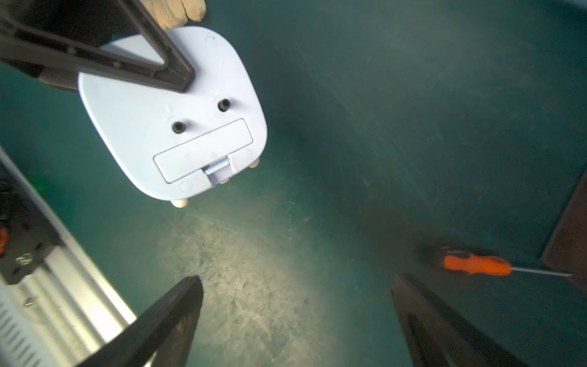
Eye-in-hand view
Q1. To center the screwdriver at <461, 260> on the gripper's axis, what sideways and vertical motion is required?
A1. right 8 in; down 4 in

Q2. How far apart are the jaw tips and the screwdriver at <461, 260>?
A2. 10 in

